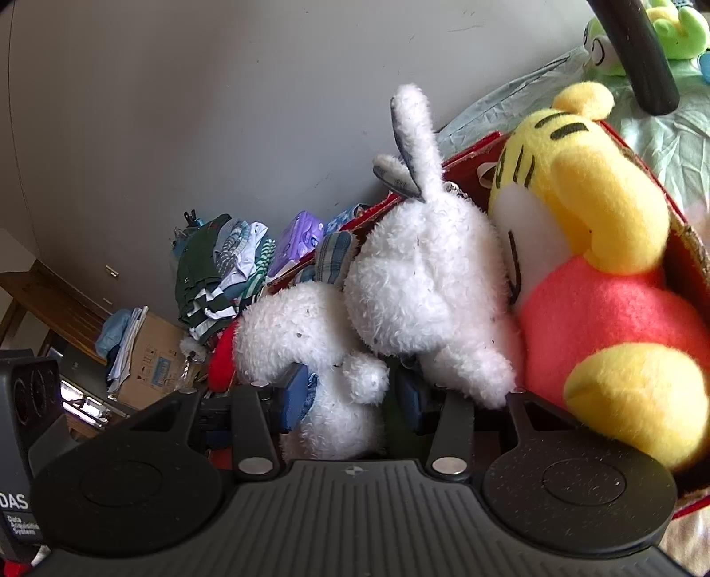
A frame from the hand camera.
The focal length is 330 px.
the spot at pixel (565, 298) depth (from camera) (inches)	4
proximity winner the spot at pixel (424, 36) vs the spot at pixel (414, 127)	spot at pixel (414, 127)
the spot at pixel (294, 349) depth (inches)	5
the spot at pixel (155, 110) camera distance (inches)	24
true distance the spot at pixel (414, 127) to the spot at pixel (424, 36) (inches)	18
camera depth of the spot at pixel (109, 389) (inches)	39
